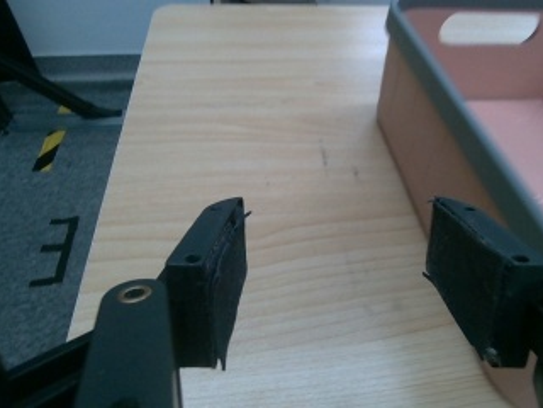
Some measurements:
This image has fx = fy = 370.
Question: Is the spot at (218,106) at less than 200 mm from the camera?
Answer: no

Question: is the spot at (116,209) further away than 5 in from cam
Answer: yes

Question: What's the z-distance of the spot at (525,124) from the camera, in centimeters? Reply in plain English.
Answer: The range from the camera to the spot at (525,124) is 29.7 cm.

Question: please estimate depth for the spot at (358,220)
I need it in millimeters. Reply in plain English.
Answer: The camera is separated from the spot at (358,220) by 234 mm.

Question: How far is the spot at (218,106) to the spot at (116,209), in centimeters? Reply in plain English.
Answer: Straight-line distance, the spot at (218,106) to the spot at (116,209): 12.5 cm.

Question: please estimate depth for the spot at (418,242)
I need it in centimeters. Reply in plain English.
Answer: The spot at (418,242) lies at roughly 22.2 cm from the camera.

